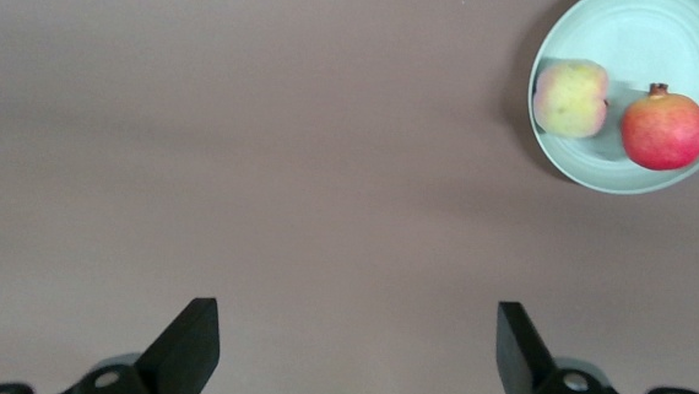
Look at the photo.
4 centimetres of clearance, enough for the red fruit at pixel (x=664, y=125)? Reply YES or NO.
NO

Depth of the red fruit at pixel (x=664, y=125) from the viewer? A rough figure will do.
around 43 centimetres

